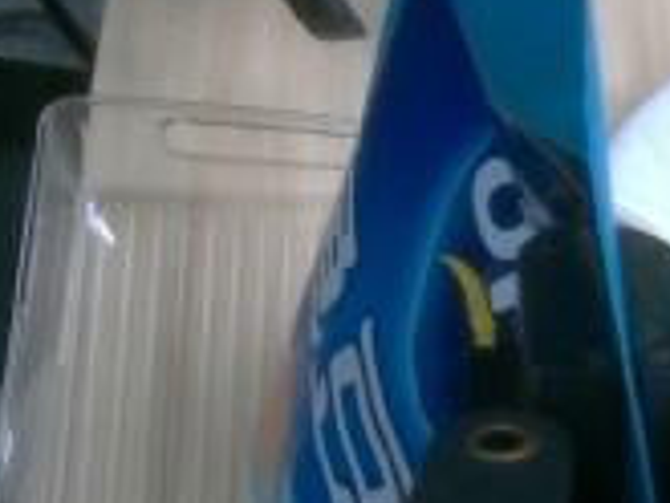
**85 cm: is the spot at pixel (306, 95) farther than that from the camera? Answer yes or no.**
No.

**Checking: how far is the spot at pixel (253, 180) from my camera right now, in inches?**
I'd say 15.3 in.

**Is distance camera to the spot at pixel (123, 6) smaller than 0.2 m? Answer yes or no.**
No.

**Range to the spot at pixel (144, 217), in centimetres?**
The spot at pixel (144, 217) sits about 38.0 cm away.

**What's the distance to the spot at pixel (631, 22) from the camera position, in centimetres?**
Roughly 43.5 cm.

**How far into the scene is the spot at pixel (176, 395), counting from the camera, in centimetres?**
36.1 cm.

